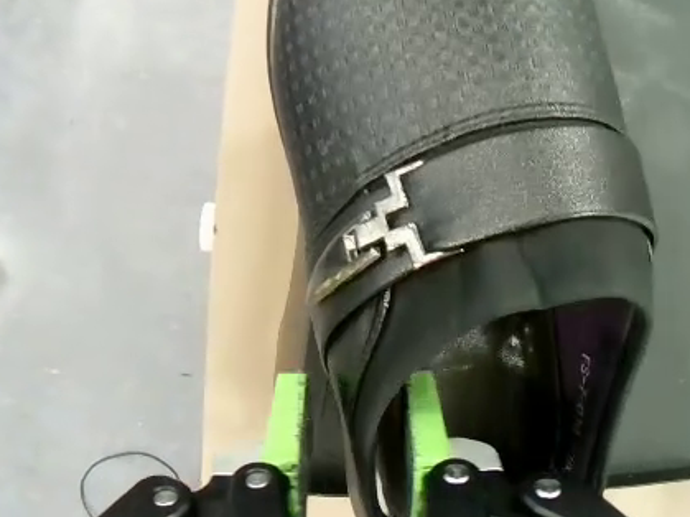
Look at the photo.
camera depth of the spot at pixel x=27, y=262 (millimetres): 1065
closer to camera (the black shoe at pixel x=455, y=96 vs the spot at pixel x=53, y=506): black shoe at pixel x=455, y=96
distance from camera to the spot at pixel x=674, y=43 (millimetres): 197
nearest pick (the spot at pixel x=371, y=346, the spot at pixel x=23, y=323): spot at pixel x=371, y=346
